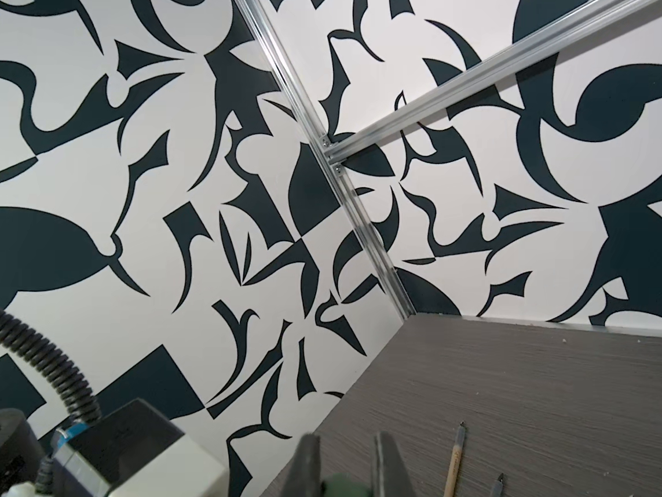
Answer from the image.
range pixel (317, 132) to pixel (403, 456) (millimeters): 613
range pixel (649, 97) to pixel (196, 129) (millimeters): 699
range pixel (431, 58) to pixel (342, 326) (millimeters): 551
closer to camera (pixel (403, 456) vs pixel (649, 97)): pixel (649, 97)
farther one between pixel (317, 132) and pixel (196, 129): pixel (317, 132)
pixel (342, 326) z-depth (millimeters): 890
